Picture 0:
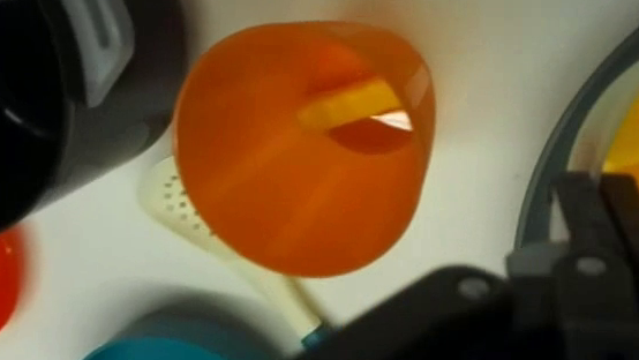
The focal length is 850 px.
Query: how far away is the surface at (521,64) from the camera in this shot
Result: 30.0 cm
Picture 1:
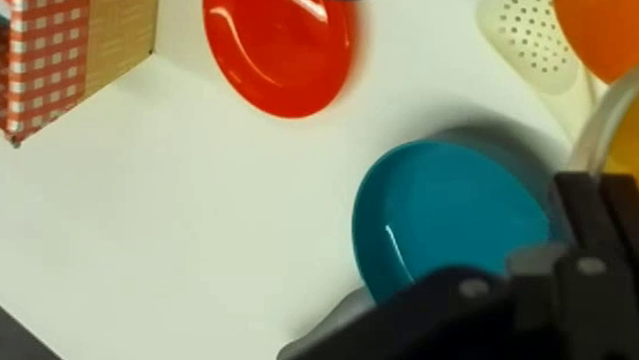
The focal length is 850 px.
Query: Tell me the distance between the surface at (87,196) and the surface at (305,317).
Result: 19.6 cm
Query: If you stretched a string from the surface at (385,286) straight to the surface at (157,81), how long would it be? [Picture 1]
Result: 19.5 cm
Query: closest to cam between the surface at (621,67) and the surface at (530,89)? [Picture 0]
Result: the surface at (621,67)
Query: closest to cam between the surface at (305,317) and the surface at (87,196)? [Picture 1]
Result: the surface at (305,317)
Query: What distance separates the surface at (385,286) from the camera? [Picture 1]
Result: 42.2 cm
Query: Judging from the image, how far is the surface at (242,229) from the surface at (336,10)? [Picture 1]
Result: 15.8 cm
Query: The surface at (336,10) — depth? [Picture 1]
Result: 40.8 cm
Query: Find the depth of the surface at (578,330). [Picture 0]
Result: 10.2 cm
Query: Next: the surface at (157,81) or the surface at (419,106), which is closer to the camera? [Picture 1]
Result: the surface at (419,106)
